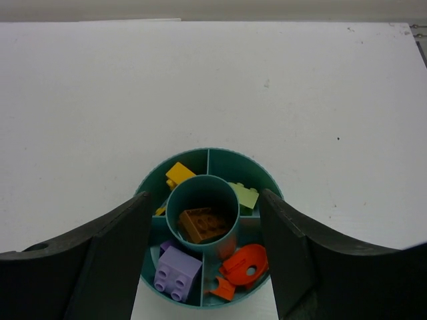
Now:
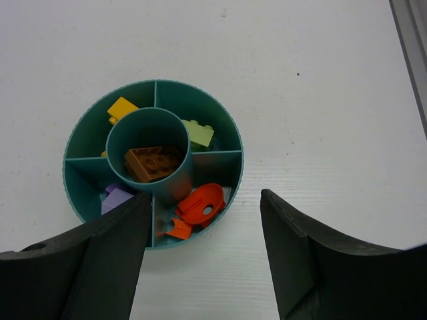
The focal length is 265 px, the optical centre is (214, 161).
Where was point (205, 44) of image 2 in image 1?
[249, 111]
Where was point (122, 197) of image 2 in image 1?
[175, 255]
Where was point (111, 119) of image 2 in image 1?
[168, 181]
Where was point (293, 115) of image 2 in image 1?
[334, 178]
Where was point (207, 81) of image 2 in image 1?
[251, 144]
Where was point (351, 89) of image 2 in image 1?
[394, 153]
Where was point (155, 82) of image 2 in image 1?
[208, 150]
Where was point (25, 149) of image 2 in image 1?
[90, 200]
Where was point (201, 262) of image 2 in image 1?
out of view
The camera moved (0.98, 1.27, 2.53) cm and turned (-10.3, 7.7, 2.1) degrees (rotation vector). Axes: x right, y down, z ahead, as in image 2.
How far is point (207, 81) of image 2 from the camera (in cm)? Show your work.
Same point in image 1: (251, 144)
Lens distortion: small
With the camera's turn undone = (251, 144) rotated by (10.3, -7.7, -2.1) degrees = (214, 95)
Shift in y = 95 − 81 = 14 px
Pixels from centre = 95 − 161 = -66 px
Depth = (focal length × move down − pixels from centre × move ahead) ÷ shift = (265 × 1.27 − (-66) × 2.53) ÷ 14 = (336.55 − (-166.98)) ÷ 14 = 503.53 ÷ 14 = 36.0 cm
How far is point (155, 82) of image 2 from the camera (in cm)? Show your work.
Same point in image 1: (208, 150)
Lens distortion: small
With the camera's turn undone = (208, 150) rotated by (10.3, -7.7, -2.1) degrees = (170, 102)
Shift in y = 102 − 82 = 20 px
Pixels from centre = 102 − 161 = -59 px
Depth = (focal length × move down − pixels from centre × move ahead) ÷ shift = (265 × 1.27 − (-59) × 2.53) ÷ 20 = (336.55 − (-149.27)) ÷ 20 = 485.82 ÷ 20 = 24.3 cm
